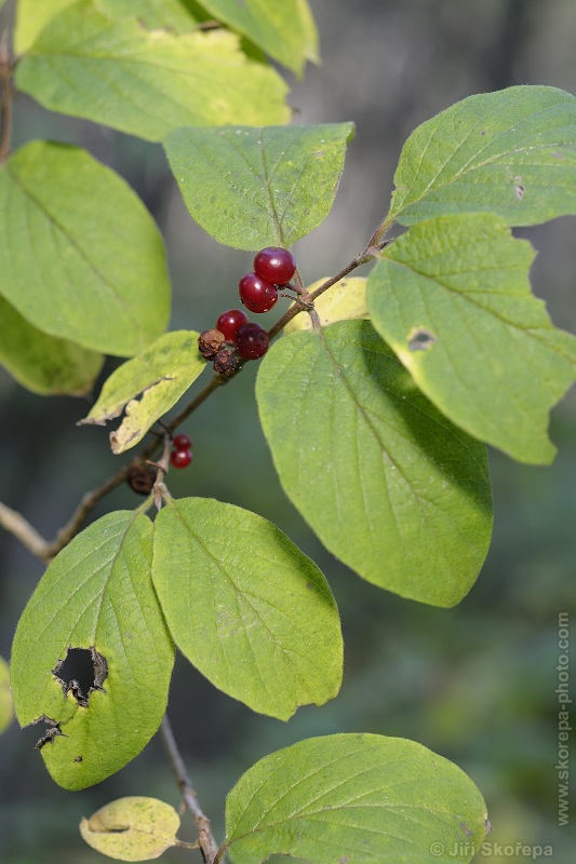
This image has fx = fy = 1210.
- the berry cluster at pixel (238, 320) → the yellowing leaf at pixel (147, 387) length: 2.2 cm.
- direct distance the green leaf at pixel (375, 463)–the spot at pixel (27, 245): 11.2 cm.
- distance camera to the green leaf at pixel (375, 463): 19.6 cm.
- range offset the spot at pixel (49, 220) behind the berry cluster at pixel (238, 320): 4.4 cm.
- the yellowing leaf at pixel (147, 387) camera distance: 22.2 cm.
- range the spot at pixel (50, 639) to the spot at pixel (161, 18): 14.9 cm.
- the spot at pixel (50, 639) compared to the spot at pixel (161, 18), nearer: The spot at pixel (50, 639).
- sensor-to-spot at pixel (27, 245) distance: 26.8 cm.
